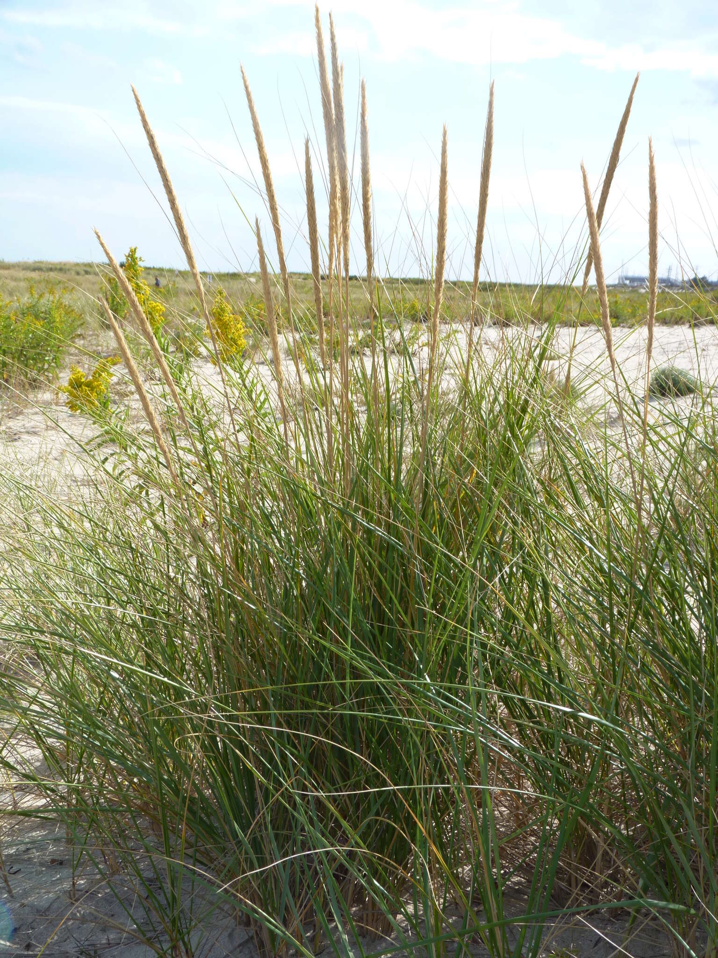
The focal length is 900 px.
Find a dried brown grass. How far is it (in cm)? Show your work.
Position in the image: (435, 305)
Edges: (415, 532), (444, 127)
Size in the image = √((444 - 415)² + (532 - 127)²) = 406 px
Real size ≈ 45.1 cm
Distance = focal length · real size / size in the image = 900 · 45.1 / 406 = 100.0 cm
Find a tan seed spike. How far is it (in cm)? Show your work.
Position in the image: (333, 207)
Edges: (318, 4), (329, 460)
Size in the image = √((329 - 318)² + (460 - 4)²) = 456 px
Real size ≈ 48.2 cm
Distance = focal length · real size / size in the image = 900 · 48.2 / 456 = 95.1 cm
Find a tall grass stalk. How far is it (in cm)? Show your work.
Position in the image: (599, 216)
Edges: (567, 392), (639, 73)
Size in the image = √((639 - 567)² + (392 - 73)²) = 327 px
Real size ≈ 40.2 cm
Distance = focal length · real size / size in the image = 900 · 40.2 / 327 = 110.6 cm
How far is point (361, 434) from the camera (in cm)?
110.7
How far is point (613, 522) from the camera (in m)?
1.011
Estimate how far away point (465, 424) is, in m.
1.145
